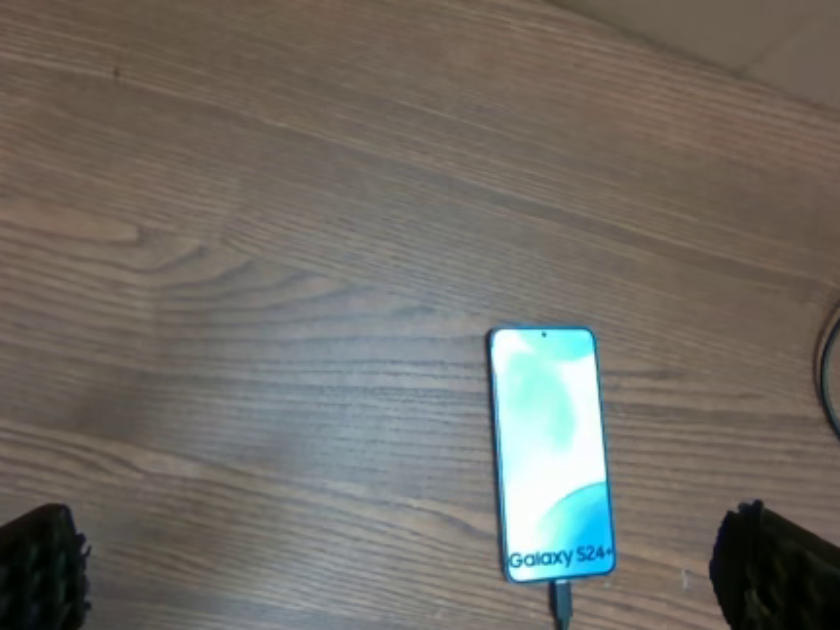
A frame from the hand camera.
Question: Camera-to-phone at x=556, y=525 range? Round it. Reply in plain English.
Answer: I'd estimate 39 centimetres.

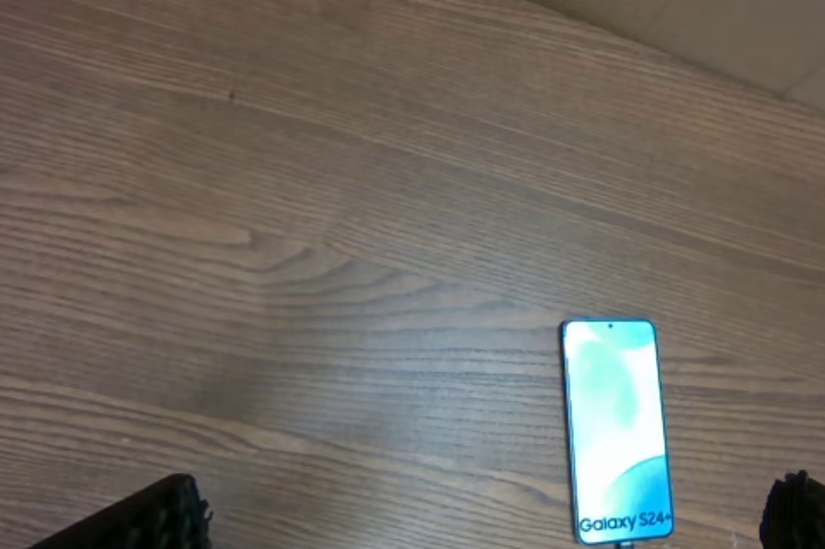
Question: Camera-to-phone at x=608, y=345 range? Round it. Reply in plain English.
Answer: I'd estimate 41 centimetres.

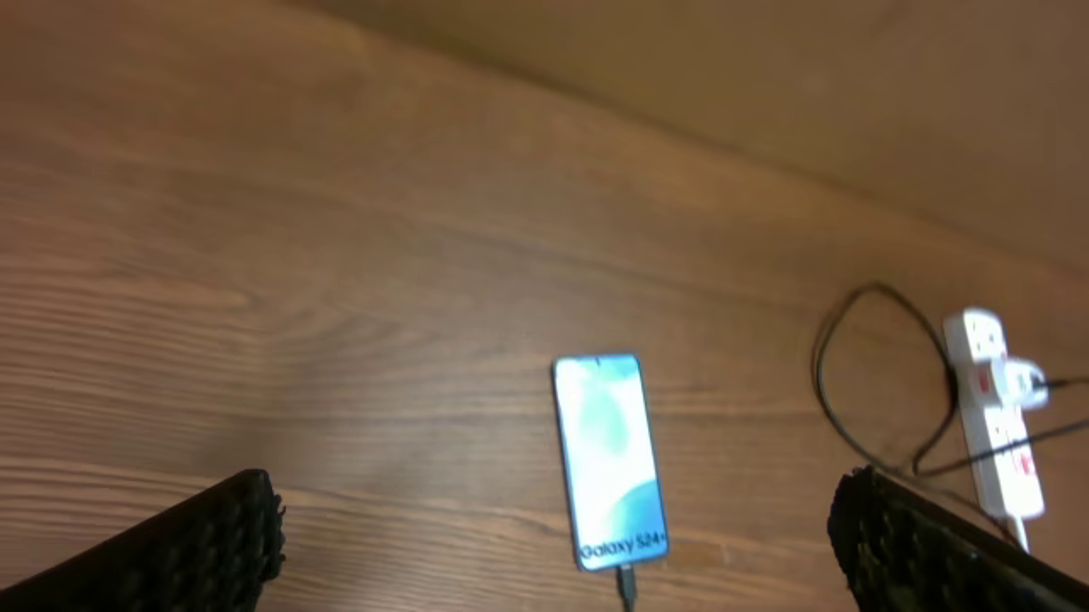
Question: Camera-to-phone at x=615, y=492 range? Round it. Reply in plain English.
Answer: I'd estimate 42 centimetres.

